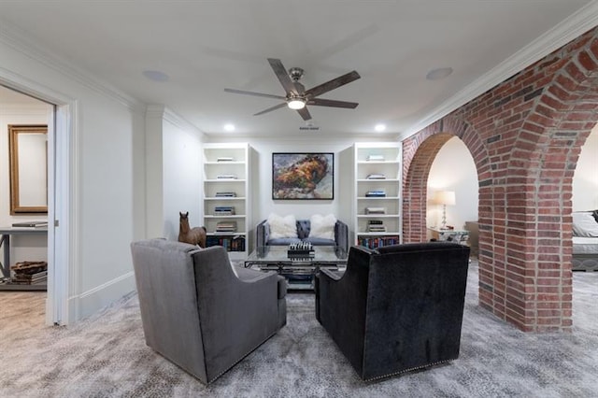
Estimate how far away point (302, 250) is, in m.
3.346
